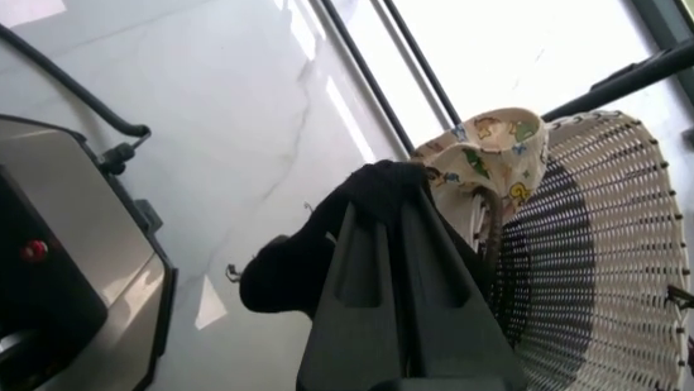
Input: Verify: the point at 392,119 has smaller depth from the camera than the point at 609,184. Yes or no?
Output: No
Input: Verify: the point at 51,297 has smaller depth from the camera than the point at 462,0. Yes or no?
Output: Yes
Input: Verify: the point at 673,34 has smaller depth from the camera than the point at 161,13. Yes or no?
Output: No
